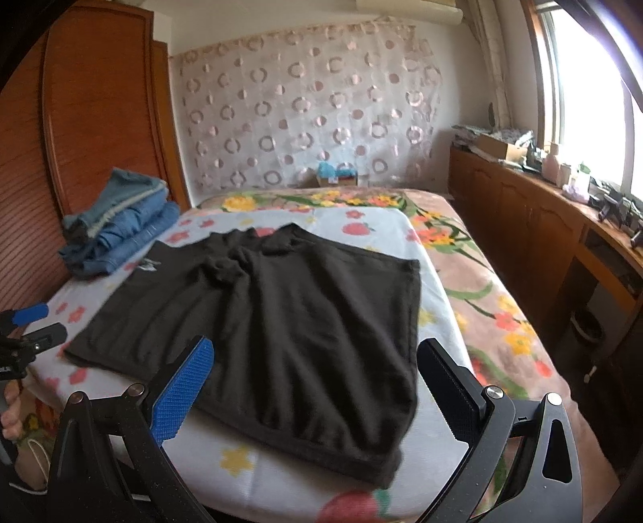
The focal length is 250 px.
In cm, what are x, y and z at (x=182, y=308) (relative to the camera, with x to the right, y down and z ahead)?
(-14.8, 4.6, 24.8)

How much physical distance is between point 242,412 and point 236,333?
0.077 meters

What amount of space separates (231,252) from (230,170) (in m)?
2.035

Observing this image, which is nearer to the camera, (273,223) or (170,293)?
(170,293)

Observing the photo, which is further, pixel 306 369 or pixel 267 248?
pixel 267 248

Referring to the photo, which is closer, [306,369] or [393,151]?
[306,369]

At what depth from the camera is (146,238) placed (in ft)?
1.360

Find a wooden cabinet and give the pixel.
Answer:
[543, 225]

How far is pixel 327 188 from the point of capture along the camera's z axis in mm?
1458

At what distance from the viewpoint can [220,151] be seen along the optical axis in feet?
6.401

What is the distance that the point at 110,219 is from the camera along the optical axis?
33.0cm

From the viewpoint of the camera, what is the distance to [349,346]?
19.6cm

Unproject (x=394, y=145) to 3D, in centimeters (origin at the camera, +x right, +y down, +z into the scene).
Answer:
(65.5, -99.9, 179.4)

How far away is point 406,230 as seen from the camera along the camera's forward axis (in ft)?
1.239

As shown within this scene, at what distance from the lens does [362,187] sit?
1.424m

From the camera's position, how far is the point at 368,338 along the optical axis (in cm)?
20.0

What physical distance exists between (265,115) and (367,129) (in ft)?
2.791

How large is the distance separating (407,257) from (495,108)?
1.984 m
